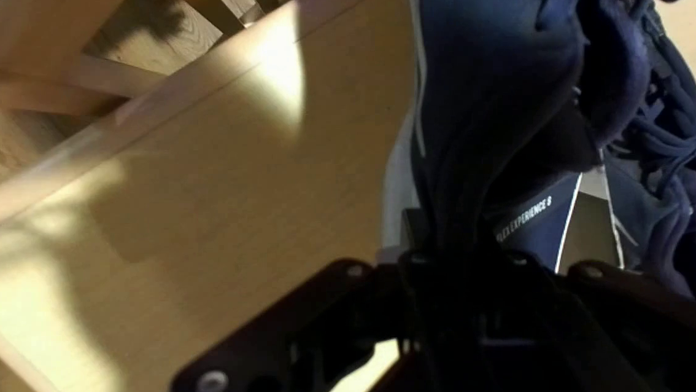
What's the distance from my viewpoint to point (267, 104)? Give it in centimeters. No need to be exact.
about 33 centimeters
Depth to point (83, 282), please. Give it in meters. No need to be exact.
about 0.35 meters
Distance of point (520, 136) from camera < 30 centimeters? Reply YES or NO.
YES
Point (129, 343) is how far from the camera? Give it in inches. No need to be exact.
about 14 inches
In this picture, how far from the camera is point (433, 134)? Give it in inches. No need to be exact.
about 5 inches
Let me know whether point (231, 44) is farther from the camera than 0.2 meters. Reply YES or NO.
YES
